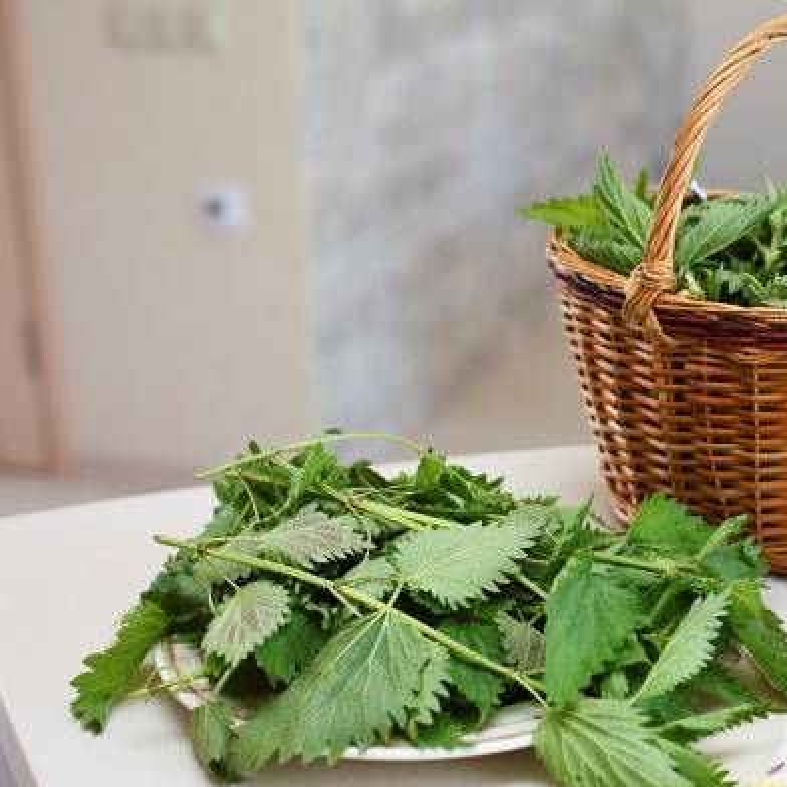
The distance from the wicker basket at column 785, row 378 to the white plate at column 478, row 741 is 0.29 m.
The photo places the wicker basket at a depth of 1.45 m.
